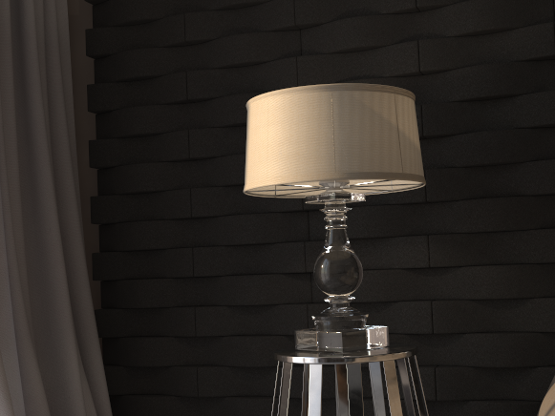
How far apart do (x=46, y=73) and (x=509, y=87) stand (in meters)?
1.54

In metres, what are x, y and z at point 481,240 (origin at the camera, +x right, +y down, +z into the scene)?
(0.61, 0.10, 2.49)

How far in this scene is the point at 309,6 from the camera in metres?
2.71

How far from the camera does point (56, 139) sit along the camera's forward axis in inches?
115

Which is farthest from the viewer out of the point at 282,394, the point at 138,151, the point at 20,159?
the point at 138,151

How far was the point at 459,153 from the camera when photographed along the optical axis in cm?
251

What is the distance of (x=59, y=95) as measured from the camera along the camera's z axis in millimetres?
2949

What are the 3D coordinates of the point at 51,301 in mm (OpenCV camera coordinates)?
(-716, 295, 2685)

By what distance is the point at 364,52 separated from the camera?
2665 mm

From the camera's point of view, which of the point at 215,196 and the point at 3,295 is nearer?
the point at 3,295

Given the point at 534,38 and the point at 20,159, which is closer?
the point at 534,38

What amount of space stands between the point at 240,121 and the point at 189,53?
0.33 m

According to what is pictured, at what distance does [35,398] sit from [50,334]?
0.23 meters

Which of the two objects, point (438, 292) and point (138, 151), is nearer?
point (438, 292)

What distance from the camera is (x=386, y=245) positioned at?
2.60 m

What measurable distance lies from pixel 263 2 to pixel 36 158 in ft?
2.94

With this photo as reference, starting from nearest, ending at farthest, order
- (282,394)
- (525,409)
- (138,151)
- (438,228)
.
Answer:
1. (282,394)
2. (525,409)
3. (438,228)
4. (138,151)

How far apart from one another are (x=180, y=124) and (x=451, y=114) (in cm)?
94

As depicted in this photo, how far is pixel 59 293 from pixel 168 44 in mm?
919

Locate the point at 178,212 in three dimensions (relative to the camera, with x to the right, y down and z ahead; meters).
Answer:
(-0.34, 0.01, 2.86)

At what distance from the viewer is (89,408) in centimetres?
275

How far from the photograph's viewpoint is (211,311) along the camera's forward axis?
279 centimetres

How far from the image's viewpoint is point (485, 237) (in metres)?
2.49
